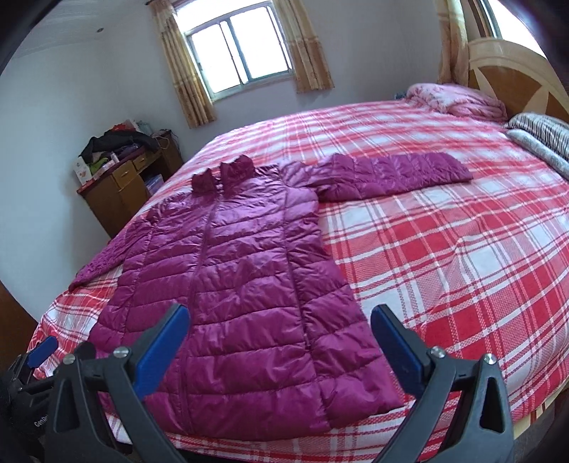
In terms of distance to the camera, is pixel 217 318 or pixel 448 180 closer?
pixel 217 318

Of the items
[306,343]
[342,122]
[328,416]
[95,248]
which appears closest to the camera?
[328,416]

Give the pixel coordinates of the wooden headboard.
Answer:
[515,71]

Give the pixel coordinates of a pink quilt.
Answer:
(458,99)

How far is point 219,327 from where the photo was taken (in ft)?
0.77

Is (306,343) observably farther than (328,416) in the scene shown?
Yes

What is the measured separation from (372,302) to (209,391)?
0.643ft

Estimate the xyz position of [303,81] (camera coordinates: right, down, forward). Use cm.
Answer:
(25.3, -155.2, 166.2)

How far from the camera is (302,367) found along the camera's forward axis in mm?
175

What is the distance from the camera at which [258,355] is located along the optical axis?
195 mm

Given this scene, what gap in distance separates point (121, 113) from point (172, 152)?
0.94 meters

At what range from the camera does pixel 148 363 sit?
6.5 centimetres

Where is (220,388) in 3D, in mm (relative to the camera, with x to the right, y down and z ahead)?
(-58, 147, 182)

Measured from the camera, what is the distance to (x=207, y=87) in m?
1.86

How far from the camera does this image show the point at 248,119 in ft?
6.71

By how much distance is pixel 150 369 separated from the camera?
0.07 metres

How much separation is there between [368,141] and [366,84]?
177.7 centimetres

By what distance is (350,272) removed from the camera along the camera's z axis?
0.25 metres

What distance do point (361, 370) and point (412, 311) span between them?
82 millimetres
